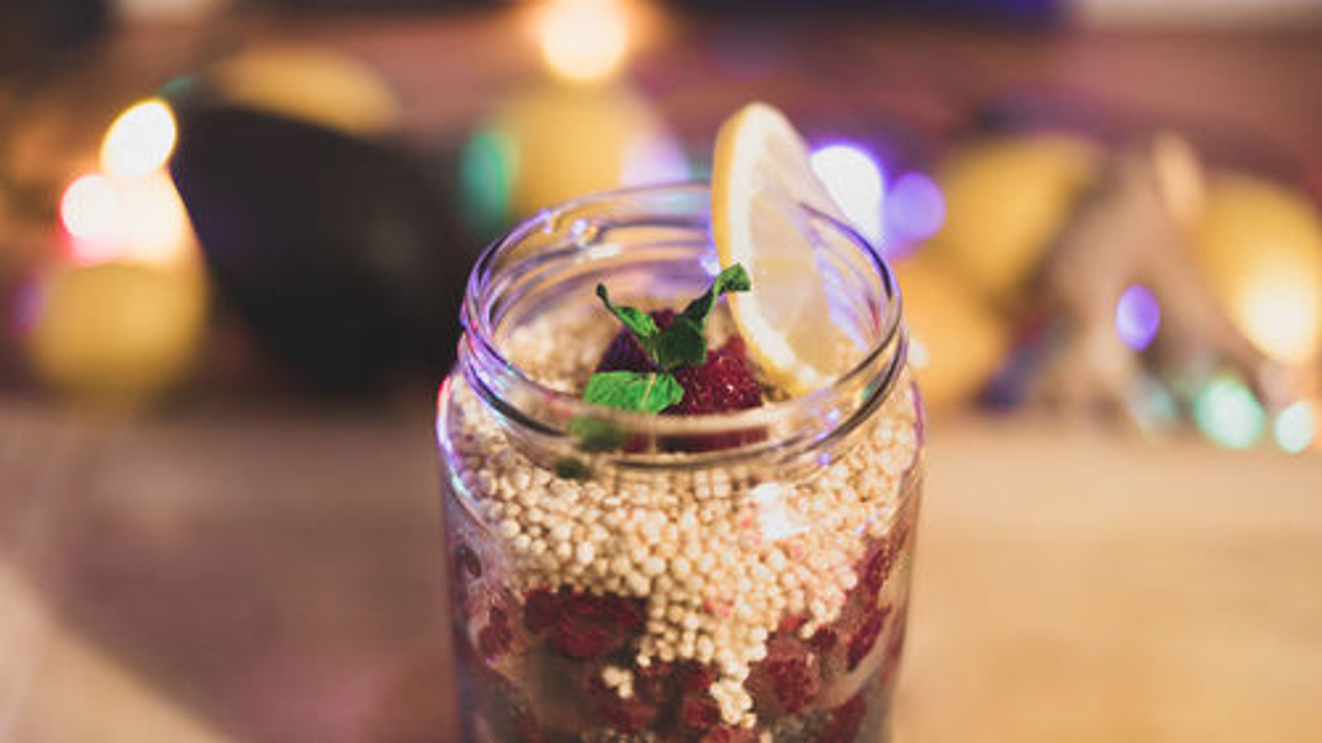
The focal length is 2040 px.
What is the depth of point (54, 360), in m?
0.53
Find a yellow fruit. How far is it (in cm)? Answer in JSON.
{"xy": [773, 247], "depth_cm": 37.8}
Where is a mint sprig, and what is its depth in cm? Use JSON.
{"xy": [662, 350], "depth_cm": 36.6}
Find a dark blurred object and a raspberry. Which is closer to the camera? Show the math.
Dark blurred object: at (323, 241), depth ≈ 50.7 cm
Raspberry: at (593, 625), depth ≈ 35.2 cm
Compare the depths: 35.2 < 50.7
Closer to the camera: raspberry
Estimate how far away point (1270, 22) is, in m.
0.72
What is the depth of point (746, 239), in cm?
37.1
